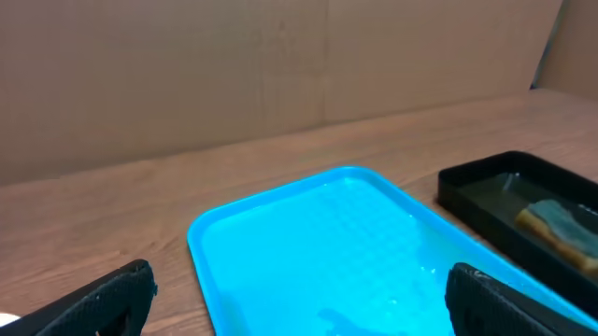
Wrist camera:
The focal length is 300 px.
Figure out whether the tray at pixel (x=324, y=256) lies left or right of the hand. Right
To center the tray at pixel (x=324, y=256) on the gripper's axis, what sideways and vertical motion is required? Right: 3.0 cm, then down: 18.3 cm
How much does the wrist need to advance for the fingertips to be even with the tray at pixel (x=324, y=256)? About 21.1 cm
